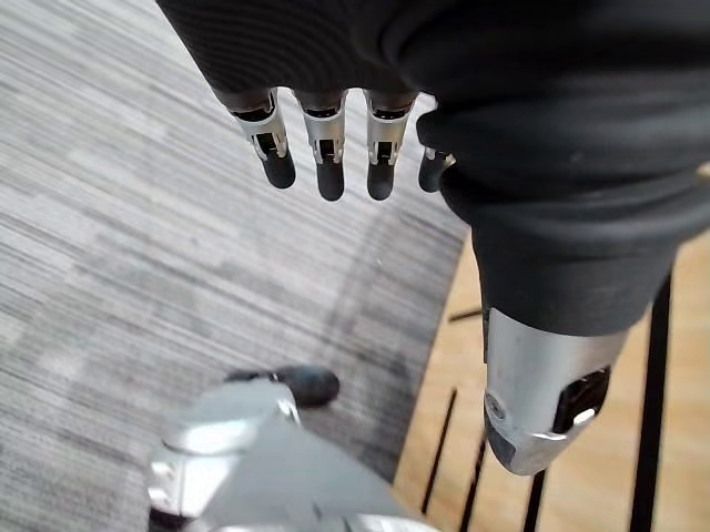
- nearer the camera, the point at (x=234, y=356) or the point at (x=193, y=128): point at (x=234, y=356)
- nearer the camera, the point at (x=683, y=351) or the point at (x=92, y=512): point at (x=683, y=351)
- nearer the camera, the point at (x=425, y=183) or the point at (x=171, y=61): point at (x=425, y=183)
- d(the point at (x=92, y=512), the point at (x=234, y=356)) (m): 0.26
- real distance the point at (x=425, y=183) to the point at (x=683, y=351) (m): 0.20
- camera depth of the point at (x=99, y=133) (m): 0.61
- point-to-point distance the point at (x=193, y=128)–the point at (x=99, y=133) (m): 0.16
